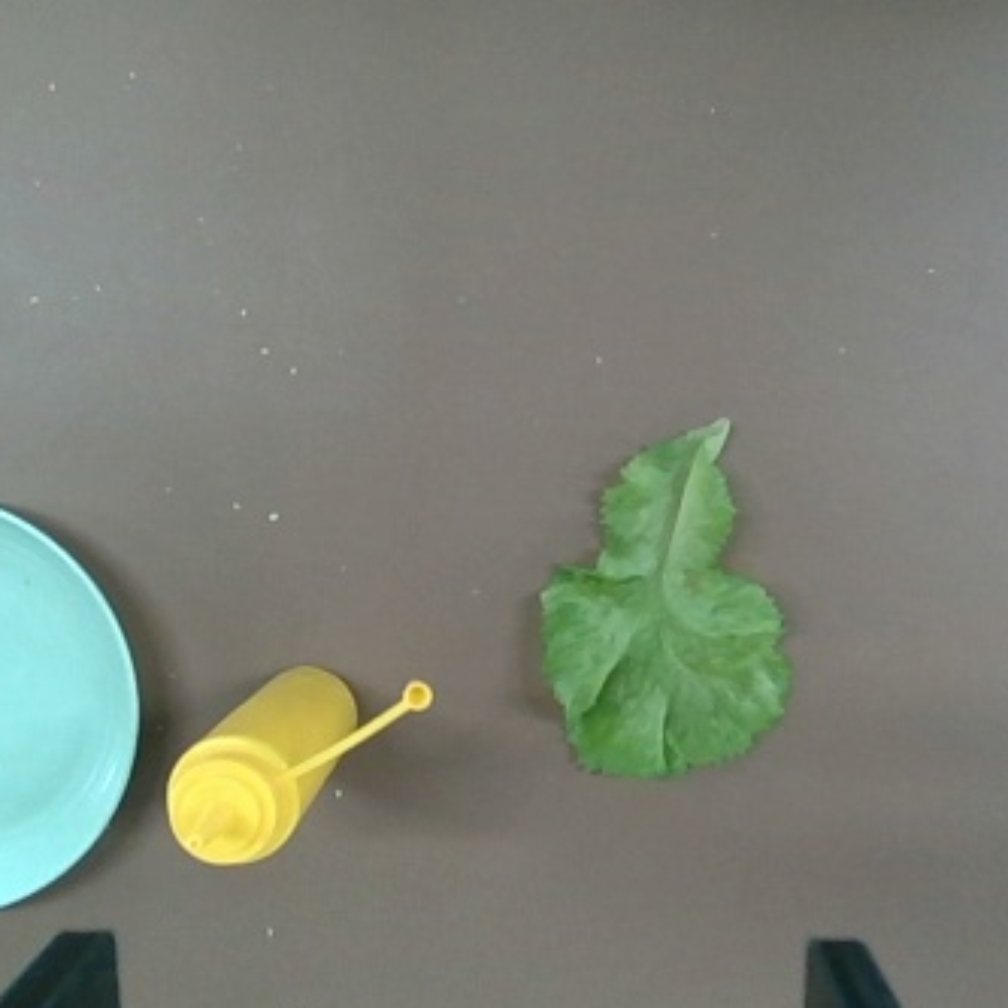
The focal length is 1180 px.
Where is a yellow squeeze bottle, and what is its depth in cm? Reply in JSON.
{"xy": [243, 785], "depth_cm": 40.3}
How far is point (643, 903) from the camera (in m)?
0.560
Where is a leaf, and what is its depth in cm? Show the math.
Location: (667, 664)
Edges: (618, 480), (696, 763)
Size in pixels = √((696 - 618)² + (763 - 480)²) = 294 px
Real size ≈ 13.6 cm
Distance from the camera = focal length · real size / size in pixels = 1180 · 13.6 / 294 = 54.6 cm
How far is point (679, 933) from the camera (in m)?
0.561
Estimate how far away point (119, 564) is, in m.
0.547
